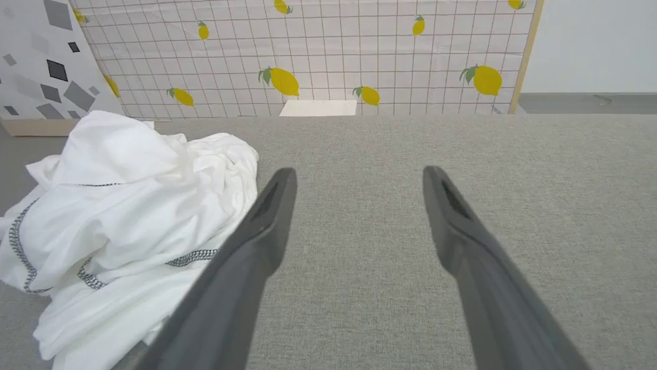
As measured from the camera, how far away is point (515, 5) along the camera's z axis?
72.4 cm

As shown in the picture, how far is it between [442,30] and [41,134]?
57.50 inches

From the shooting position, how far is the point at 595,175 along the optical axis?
300 millimetres

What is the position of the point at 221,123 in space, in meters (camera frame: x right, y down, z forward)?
(-0.158, -0.091, 0.474)

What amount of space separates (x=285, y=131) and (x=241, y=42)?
59.1 centimetres

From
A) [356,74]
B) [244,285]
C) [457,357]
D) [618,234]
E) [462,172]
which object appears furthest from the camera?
[356,74]

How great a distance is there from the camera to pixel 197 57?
3.052 feet

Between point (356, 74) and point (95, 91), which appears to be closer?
point (356, 74)

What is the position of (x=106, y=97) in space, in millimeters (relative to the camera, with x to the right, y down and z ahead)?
(-739, -293, 1062)

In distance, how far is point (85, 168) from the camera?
26.2cm

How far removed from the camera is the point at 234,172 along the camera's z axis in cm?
32.0

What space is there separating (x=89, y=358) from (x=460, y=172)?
32.8 centimetres

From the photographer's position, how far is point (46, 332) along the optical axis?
0.687 ft

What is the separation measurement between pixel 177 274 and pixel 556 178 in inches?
13.66

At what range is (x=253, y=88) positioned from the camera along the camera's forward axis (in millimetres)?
975

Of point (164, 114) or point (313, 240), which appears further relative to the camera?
point (164, 114)

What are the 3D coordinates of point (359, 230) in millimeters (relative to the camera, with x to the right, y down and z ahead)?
(27, 39, 281)

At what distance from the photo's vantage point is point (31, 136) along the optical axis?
1253 millimetres

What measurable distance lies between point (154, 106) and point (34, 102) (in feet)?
1.49

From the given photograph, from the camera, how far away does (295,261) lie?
0.867ft

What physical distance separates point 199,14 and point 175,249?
0.83m

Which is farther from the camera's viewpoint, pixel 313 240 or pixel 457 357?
pixel 313 240

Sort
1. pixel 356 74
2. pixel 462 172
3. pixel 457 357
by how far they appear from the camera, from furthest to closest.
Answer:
pixel 356 74
pixel 462 172
pixel 457 357
